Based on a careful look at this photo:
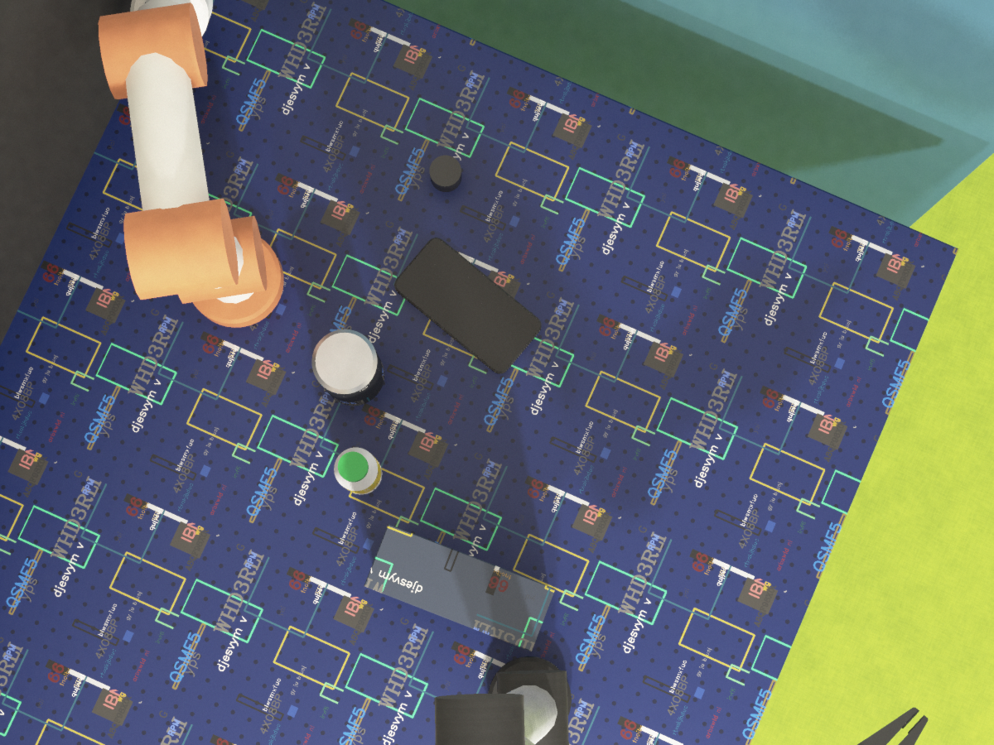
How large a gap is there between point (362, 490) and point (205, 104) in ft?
1.533

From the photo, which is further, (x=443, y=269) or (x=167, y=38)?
(x=443, y=269)

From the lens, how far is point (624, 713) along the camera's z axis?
6.038 ft

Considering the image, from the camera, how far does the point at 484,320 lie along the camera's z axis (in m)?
1.883

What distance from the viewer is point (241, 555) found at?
186.1 centimetres

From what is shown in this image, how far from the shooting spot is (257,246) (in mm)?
1757

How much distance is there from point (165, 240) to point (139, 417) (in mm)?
425

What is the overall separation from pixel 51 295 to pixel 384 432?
1.279ft

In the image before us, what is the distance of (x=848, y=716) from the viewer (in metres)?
2.731

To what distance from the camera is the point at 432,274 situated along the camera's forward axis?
6.198ft

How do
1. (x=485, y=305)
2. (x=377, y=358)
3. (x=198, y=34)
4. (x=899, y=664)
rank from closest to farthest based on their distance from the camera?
(x=198, y=34), (x=377, y=358), (x=485, y=305), (x=899, y=664)

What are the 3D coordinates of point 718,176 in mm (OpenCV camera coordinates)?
(241, -213, 1911)

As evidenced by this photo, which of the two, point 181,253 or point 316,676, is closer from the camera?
point 181,253

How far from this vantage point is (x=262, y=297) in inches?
73.19

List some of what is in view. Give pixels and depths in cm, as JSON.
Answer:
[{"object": "box", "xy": [460, 588], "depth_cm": 164.9}, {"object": "phone", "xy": [467, 305], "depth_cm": 188.5}]

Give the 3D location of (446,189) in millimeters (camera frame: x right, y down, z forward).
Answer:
(-55, -198, 1898)

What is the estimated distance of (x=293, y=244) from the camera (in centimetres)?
190.2

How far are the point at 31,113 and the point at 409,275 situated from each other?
431 millimetres
